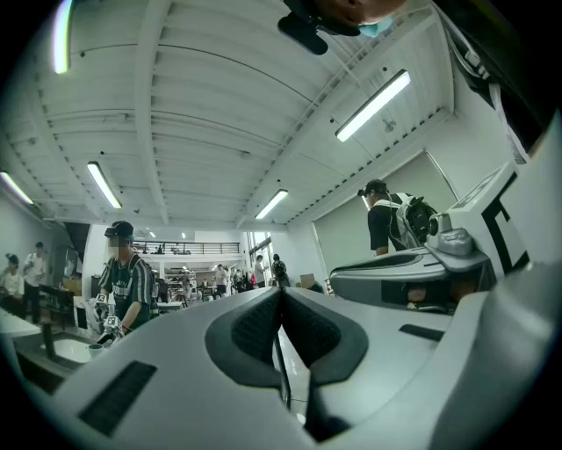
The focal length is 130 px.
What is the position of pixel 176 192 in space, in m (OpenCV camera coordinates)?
(-2.248, -0.637, 2.411)

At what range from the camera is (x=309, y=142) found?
6.820ft

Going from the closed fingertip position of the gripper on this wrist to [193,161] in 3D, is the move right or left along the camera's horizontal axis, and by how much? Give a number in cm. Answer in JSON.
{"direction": "left", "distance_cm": 145.3}

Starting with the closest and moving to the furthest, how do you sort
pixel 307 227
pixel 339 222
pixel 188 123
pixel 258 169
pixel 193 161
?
pixel 188 123, pixel 193 161, pixel 258 169, pixel 339 222, pixel 307 227

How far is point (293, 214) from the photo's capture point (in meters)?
4.840

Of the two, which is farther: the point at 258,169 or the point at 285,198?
the point at 285,198

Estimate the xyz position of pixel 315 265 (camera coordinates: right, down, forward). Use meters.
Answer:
(1.258, 1.533, 4.439)

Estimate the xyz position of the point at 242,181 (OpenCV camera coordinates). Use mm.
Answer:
(-784, -865, 2685)

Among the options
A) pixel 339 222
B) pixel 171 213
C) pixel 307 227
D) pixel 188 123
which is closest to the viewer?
pixel 188 123

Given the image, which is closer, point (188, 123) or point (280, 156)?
point (188, 123)

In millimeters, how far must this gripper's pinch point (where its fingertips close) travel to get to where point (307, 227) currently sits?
4682

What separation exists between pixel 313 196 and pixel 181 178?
338.9 cm

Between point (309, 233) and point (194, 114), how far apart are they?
4397 mm

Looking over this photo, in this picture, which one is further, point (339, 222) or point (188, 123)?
point (339, 222)

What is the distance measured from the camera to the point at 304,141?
190.0cm

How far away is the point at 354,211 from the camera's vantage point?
352.4cm

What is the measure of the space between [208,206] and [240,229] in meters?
1.478

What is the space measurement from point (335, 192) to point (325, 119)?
2389 millimetres

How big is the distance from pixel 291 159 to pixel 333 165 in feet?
3.758

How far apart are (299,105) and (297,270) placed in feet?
16.625

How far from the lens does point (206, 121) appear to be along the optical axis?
1375mm

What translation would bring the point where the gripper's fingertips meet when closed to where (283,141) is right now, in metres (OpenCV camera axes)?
(0.047, -1.390, 1.868)

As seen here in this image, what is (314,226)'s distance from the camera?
461.0 centimetres

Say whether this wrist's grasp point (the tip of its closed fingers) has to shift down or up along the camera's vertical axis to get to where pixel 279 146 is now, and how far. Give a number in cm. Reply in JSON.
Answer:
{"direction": "up", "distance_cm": 133.4}

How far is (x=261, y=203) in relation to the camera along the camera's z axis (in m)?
3.679

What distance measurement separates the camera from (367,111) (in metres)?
1.167

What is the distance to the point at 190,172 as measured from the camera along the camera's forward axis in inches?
82.03
